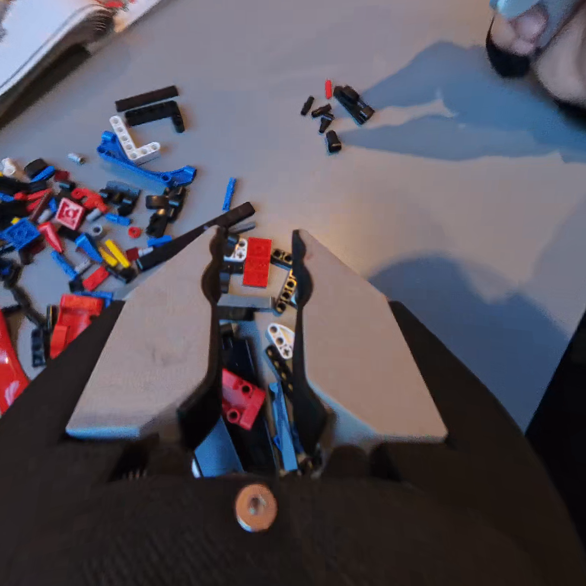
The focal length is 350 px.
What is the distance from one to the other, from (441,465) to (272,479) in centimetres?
2.9

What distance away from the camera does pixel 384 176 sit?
0.862 ft

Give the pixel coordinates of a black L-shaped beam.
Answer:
[159,114]

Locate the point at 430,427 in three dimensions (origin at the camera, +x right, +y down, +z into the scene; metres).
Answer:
(0.024, 0.024, 0.069)

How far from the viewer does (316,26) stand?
278 millimetres

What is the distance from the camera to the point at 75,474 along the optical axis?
0.057 meters

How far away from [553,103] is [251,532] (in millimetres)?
382

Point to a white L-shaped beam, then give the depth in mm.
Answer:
[127, 143], 227 mm

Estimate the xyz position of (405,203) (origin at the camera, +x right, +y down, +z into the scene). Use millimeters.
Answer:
(80, -69, 261)

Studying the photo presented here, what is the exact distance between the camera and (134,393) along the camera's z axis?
0.226 feet

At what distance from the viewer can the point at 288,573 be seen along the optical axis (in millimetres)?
47

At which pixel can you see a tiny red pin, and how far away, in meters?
(328, 88), 0.264 meters

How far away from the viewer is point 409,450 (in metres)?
0.066

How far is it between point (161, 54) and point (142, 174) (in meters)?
0.114

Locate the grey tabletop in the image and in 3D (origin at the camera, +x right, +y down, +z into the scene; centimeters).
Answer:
[406,208], at (8.1, -6.5, 26.1)

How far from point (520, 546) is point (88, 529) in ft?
0.199

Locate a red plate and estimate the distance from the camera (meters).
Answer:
[258, 262], 0.230 meters

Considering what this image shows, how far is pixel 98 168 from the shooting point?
22.9 centimetres

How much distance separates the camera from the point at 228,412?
0.673 feet
